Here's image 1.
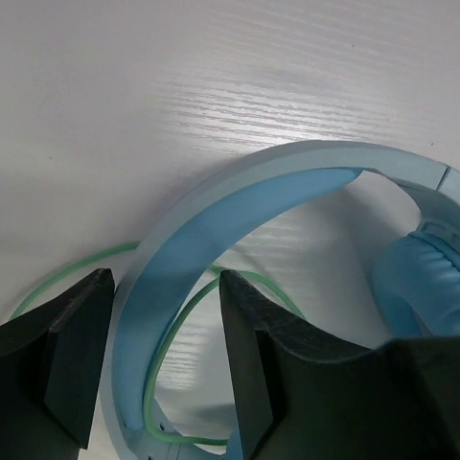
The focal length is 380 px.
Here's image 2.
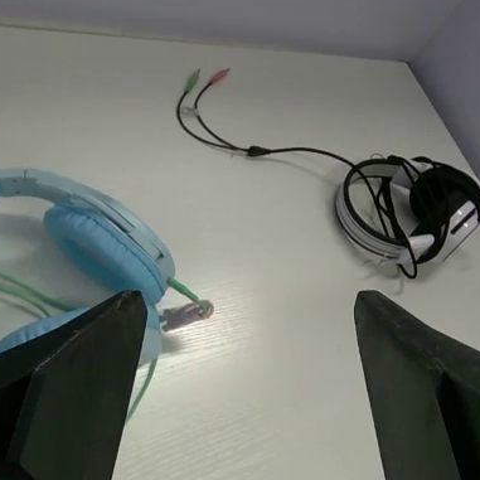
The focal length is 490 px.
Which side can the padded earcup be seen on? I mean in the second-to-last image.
right
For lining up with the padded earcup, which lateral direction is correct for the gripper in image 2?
left
